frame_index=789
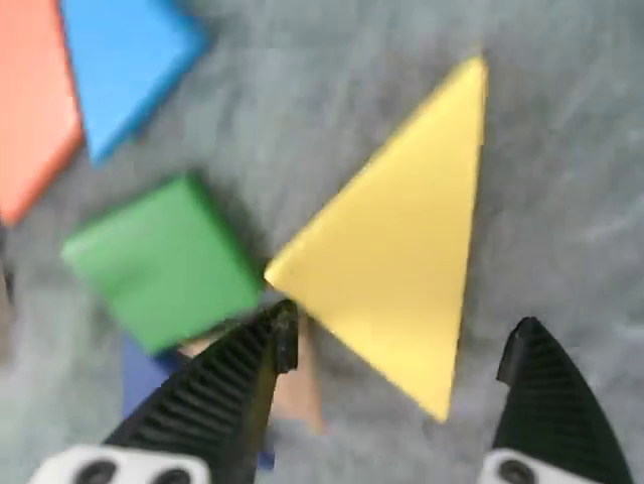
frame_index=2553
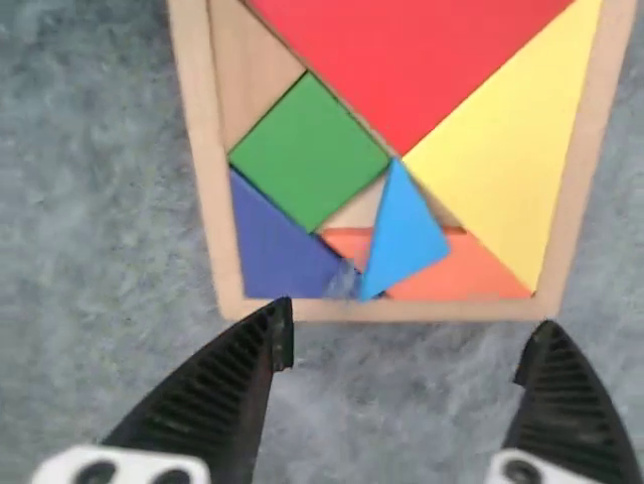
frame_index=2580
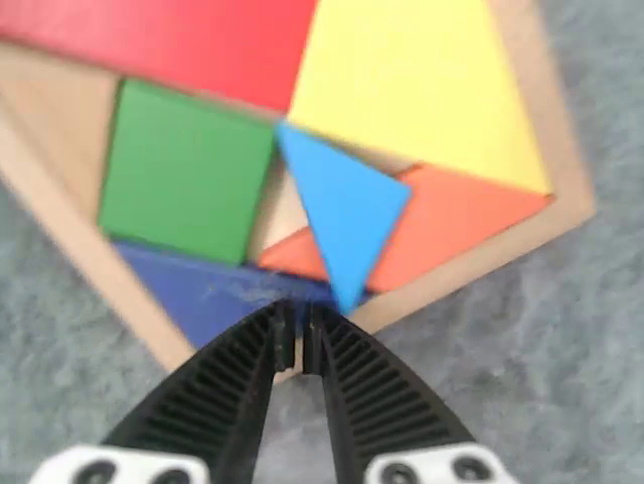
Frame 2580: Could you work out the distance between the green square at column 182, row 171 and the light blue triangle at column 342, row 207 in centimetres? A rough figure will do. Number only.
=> 4
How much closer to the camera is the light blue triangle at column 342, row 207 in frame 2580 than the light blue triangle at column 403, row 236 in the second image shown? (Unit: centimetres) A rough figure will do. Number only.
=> 4
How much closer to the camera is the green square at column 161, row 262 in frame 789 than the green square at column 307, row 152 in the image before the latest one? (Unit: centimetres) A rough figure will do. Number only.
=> 3
